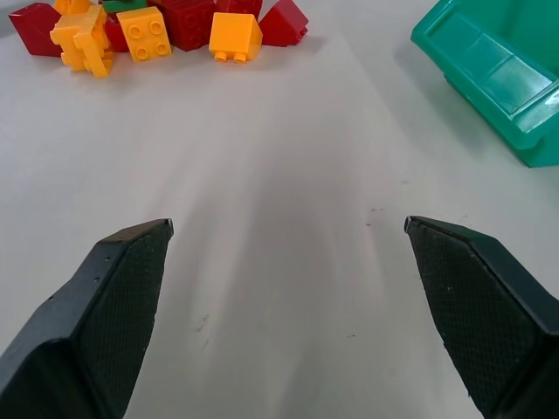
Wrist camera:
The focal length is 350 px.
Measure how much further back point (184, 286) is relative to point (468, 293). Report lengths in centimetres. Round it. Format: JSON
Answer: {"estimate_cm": 6}
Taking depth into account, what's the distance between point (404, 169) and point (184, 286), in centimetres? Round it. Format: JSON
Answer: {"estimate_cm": 12}
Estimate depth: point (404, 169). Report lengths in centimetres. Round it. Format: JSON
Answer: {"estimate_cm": 17}
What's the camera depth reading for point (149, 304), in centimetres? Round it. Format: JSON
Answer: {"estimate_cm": 8}
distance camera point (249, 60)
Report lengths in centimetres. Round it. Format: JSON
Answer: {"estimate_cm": 25}
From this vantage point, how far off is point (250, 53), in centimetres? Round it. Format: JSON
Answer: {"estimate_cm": 25}
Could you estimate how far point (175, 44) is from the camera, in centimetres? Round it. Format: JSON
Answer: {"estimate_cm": 27}
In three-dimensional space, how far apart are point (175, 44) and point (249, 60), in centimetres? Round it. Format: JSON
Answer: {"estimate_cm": 6}
